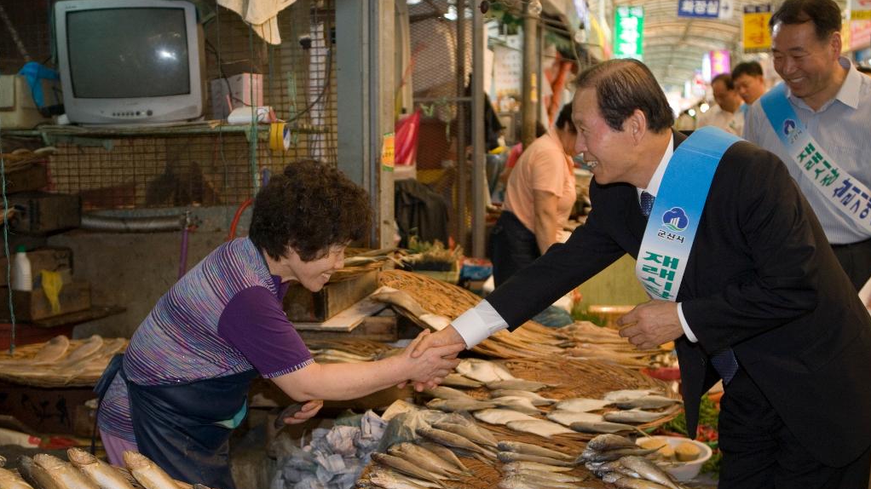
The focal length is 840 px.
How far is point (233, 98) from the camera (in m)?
5.438
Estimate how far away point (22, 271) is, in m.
5.566
